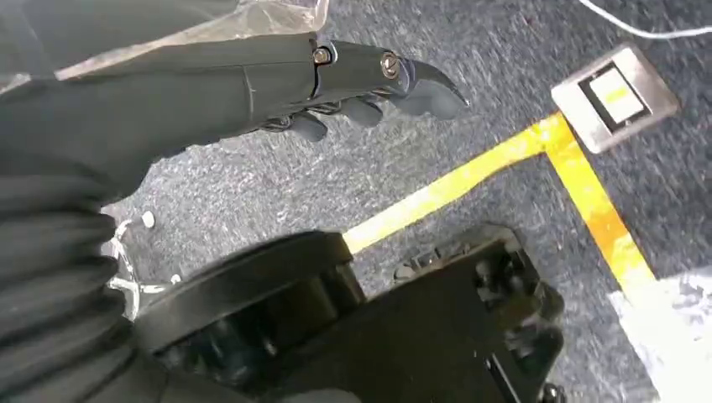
whats closer to the camera the point at (619, 100) or the point at (440, 338)
A. the point at (440, 338) B. the point at (619, 100)
=> A
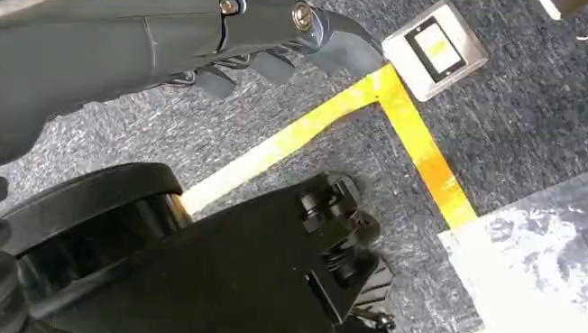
whats closer to the camera the point at (403, 261) or the point at (53, 166)
A. the point at (53, 166) B. the point at (403, 261)
=> B
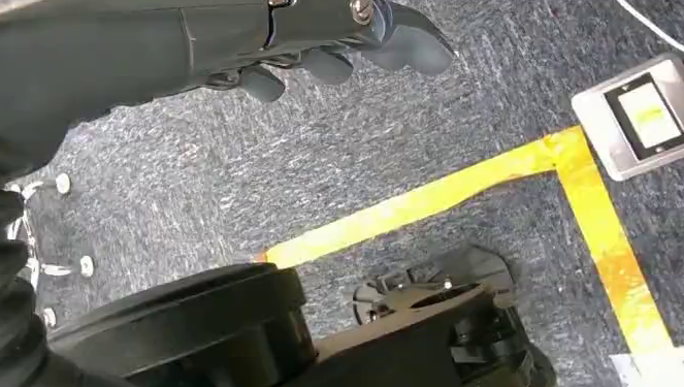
whats closer to the camera the point at (538, 66) or the point at (344, 178)
A. the point at (344, 178) B. the point at (538, 66)
=> B
